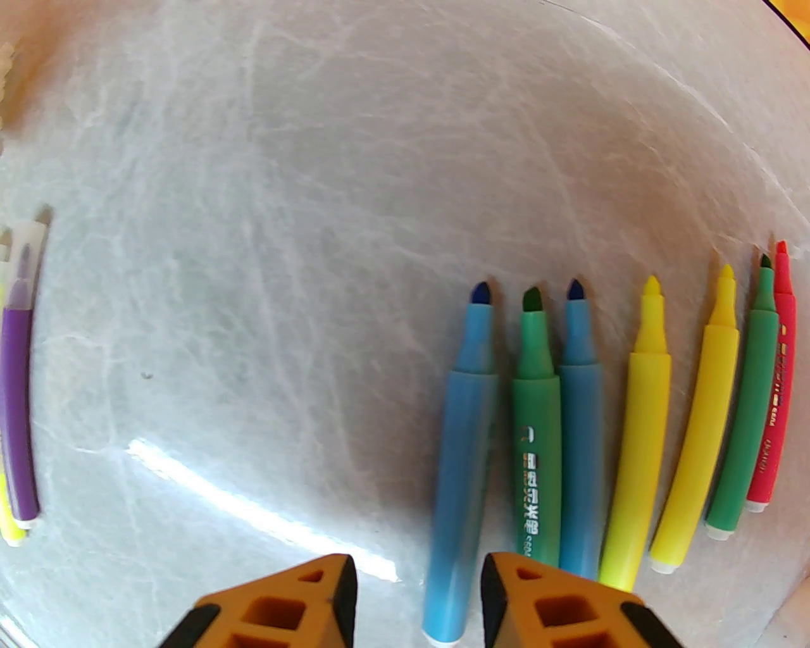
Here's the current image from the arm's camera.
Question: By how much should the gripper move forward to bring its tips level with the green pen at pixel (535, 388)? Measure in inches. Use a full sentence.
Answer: The green pen at pixel (535, 388) lies ahead of the gripper tips, along the gripper axis, by 1.6 in.

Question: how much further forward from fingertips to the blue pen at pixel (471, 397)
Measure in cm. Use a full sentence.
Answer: The fingertips would draw even with the blue pen at pixel (471, 397) after a forward move of 3.9 cm.

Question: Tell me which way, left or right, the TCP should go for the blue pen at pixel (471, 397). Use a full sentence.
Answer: To center on the blue pen at pixel (471, 397), the arm must translate right.

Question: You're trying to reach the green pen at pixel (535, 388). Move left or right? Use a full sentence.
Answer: In the photo, the green pen at pixel (535, 388) is found to the right of the gripper.

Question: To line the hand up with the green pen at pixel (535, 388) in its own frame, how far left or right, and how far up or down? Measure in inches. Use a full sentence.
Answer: To center the green pen at pixel (535, 388) on the tool axis, the gripper moves 1.3 in right and 0.9 in up.

